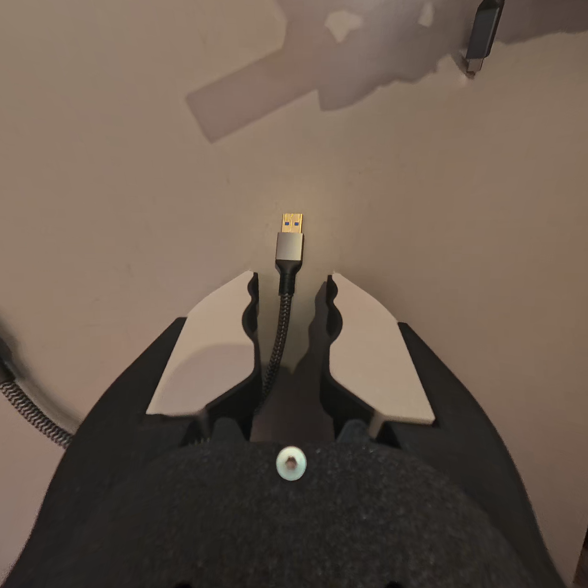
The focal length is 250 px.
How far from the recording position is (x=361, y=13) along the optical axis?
6.46 inches

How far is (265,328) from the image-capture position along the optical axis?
15.0cm

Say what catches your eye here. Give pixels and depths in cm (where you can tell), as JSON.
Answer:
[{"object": "pale table", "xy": [127, 190], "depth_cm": 14.7}, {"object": "USB cable", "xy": [280, 337]}]

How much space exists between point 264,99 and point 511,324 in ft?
0.706

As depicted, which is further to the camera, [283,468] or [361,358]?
[361,358]

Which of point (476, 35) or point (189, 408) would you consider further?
point (476, 35)

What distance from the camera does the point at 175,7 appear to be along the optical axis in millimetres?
154

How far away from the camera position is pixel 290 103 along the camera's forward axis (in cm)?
15.7

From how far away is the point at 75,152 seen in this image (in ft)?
0.478

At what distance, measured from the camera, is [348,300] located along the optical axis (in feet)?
0.341

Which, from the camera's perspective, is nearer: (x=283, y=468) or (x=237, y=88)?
(x=283, y=468)

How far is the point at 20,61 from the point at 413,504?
0.895ft

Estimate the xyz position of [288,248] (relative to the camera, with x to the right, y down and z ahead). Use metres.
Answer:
(-0.003, -0.027, 0.146)

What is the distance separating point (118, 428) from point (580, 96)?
0.318 m

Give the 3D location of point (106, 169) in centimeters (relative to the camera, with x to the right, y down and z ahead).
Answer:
(-11.2, -7.4, 14.7)

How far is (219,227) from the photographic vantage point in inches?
5.92

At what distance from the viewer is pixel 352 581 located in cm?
3.7

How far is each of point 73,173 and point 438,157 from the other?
227 millimetres
